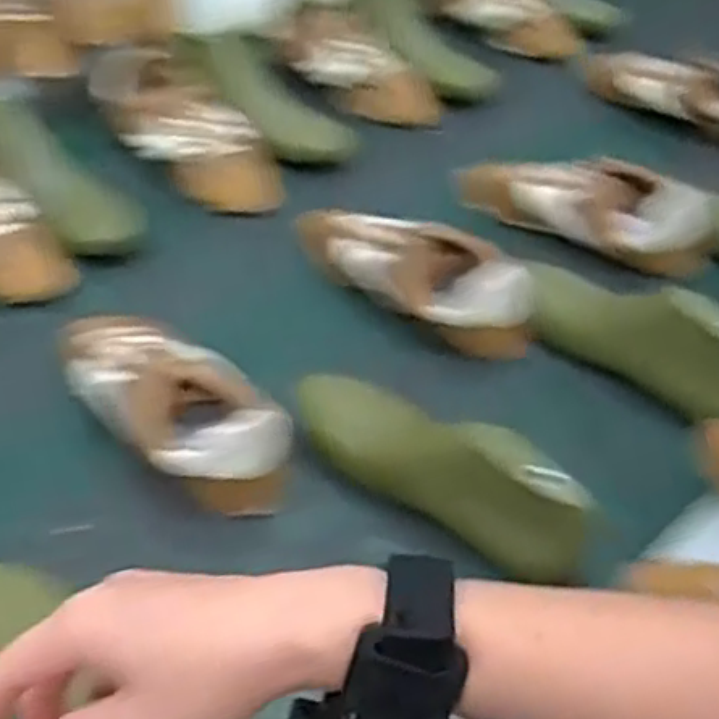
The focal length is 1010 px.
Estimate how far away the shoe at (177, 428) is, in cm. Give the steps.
Opposite edges: (67, 325), (278, 505)
Physical size across the line of sight ≈ 20.8 cm
Apparent size = sqrt((278 - 67)^2 + (505 - 325)^2) = 277 px
Depth = focal length * physical size / apparent size = 1010 * 20.8 / 277 = 75.8 cm
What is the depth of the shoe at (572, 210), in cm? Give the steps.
Opposite edges: (465, 169), (707, 258)
Physical size across the line of sight ≈ 25.2 cm
Apparent size = sqrt((707 - 465)^2 + (258 - 169)^2) = 258 px
Depth = focal length * physical size / apparent size = 1010 * 25.2 / 258 = 98.7 cm
